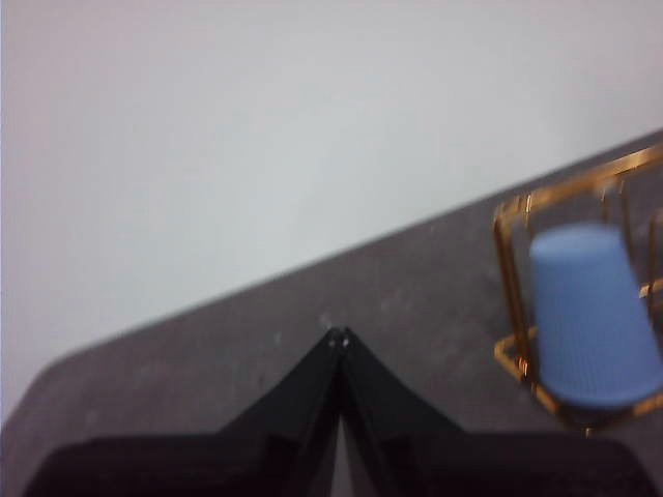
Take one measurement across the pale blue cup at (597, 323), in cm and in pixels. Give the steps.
Real span ≈ 12.7 cm
Edge pixels: (589, 223), (604, 407)
Span in the image = √((604 − 589)² + (407 − 223)²) = 185 px
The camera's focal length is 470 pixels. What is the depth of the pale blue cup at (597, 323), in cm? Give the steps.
Distance = focal length × real span / span in the image = 470 × 12.7 / 185 = 32.3 cm
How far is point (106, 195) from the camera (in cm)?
71.4
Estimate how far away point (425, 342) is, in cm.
52.5
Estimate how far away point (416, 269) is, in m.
0.679
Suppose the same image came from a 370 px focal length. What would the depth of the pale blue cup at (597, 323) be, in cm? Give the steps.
Distance = focal length × real span / span in the image = 370 × 12.7 / 185 = 25.4 cm
